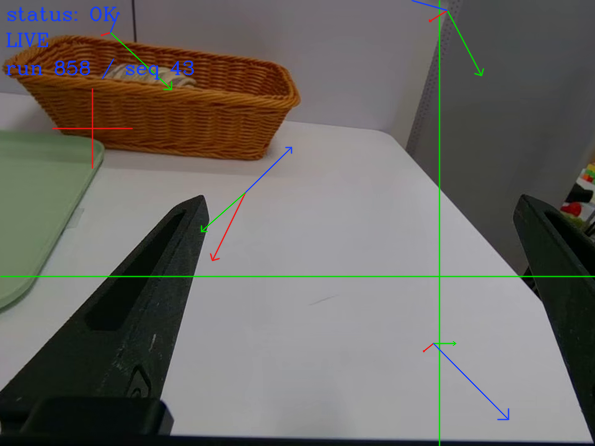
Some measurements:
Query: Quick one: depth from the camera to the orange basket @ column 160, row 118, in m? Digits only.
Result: 0.442
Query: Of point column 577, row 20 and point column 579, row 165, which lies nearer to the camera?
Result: point column 577, row 20
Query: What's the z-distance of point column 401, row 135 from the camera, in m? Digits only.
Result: 0.694
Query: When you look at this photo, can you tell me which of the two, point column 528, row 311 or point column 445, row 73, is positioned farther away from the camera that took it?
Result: point column 445, row 73
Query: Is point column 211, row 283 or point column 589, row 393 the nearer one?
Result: point column 589, row 393
